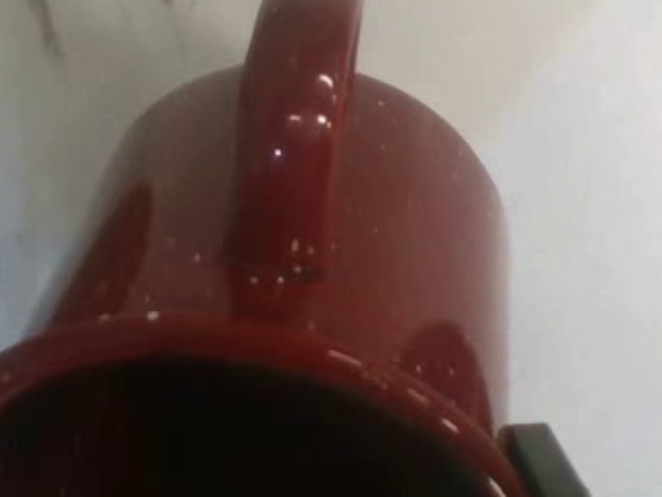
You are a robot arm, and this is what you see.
Q: Now find how far the point at (x=571, y=76) is from the point at (x=535, y=29). Answer in mm. Just the number.
A: 16
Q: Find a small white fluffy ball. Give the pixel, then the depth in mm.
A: Not found
Q: Estimate the camera's range to the point at (x=157, y=35). Answer in mm. Just the number.
A: 321
Q: Give a pixel on a dark red enamel mug, and its distance along the optical axis in mm.
A: (x=248, y=281), 145 millimetres
